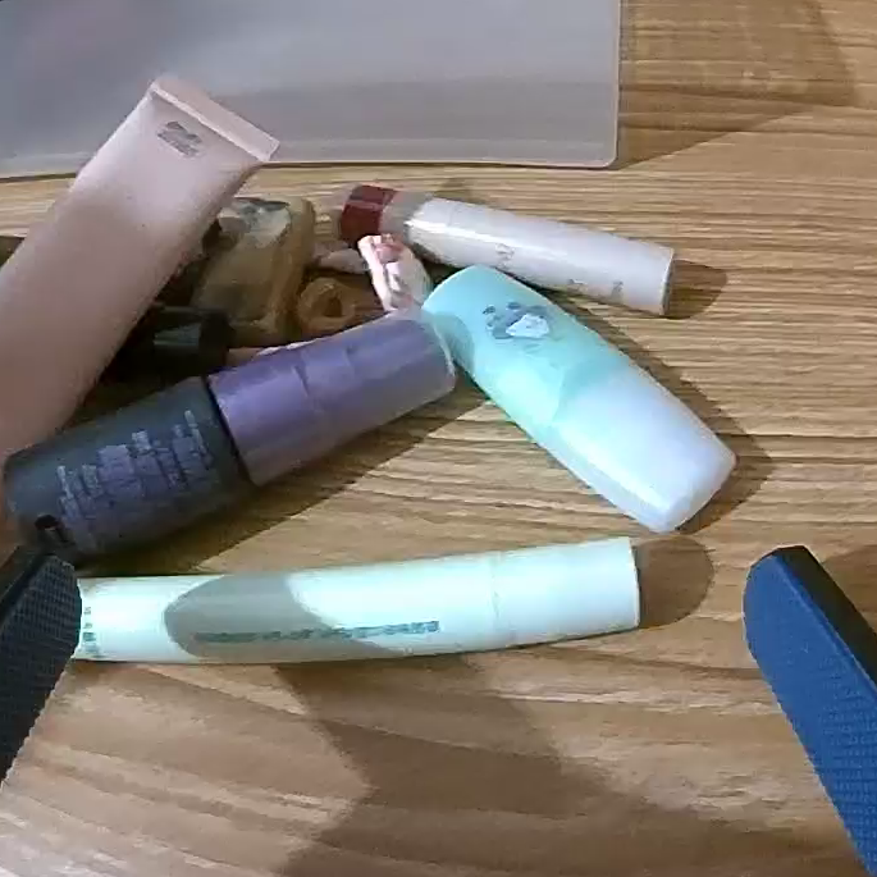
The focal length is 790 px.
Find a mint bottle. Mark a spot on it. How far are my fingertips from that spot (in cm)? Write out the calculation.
Where the fingertips would meet: pixel (416, 553), depth ~ 12.9 cm
Mint bottle: pixel (579, 396), depth ~ 14.0 cm
Ahead = object depth - fingertip depth = 14.0 - 12.9 = 1.1 cm
Right of the fingertips ~ 2.9 cm
Down from the fingertips ~ -2.6 cm
Straight-line distance = sqrt(ahead**2 + right**2 + down**2) = sqrt(1.1**2 + 2.9**2 + (-2.6)**2) = 4.0 cm
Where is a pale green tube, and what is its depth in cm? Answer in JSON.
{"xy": [361, 613], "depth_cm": 11.8}
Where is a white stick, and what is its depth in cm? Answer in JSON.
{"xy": [528, 249], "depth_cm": 17.0}
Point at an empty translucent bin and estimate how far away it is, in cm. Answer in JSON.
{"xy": [297, 24], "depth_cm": 18.8}
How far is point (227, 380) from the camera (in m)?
0.143
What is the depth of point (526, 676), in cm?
12.0
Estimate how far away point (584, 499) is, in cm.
14.1
